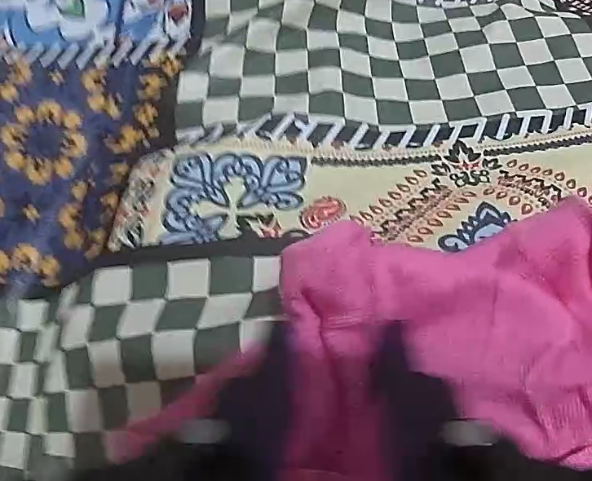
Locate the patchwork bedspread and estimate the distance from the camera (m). (402, 70), 0.218 m
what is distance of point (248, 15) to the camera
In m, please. 0.224
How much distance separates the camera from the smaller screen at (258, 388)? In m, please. No smaller screen visible
